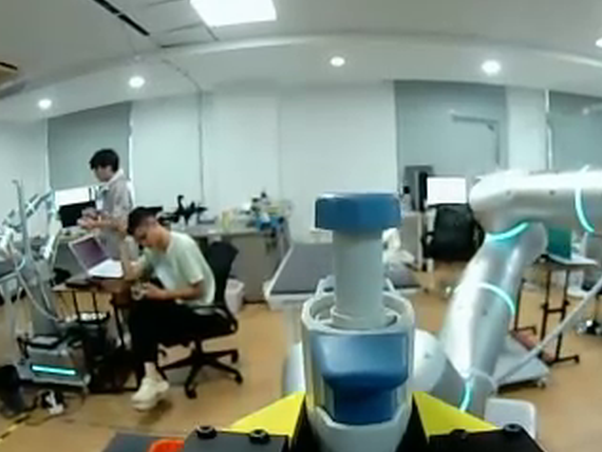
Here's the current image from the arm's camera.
<question>I'd like to know which is nearer the camera: the spot at pixel 306,76 or the spot at pixel 325,4.</question>
<answer>the spot at pixel 325,4</answer>
<question>Depth reading at the spot at pixel 570,29? Round it.</question>
<answer>2.8 m</answer>
<question>The spot at pixel 380,164 is how far from the camera? Round it.</question>
<answer>5.2 m</answer>
<question>the depth at the spot at pixel 206,130? Round it.</question>
<answer>5.3 m</answer>
<question>How much extra depth does the spot at pixel 483,54 have over the spot at pixel 272,295? Round it.</question>
<answer>1.9 m</answer>
<question>Now find how far the spot at pixel 325,4 is from the spot at pixel 272,295. Round it.</question>
<answer>2.4 m</answer>
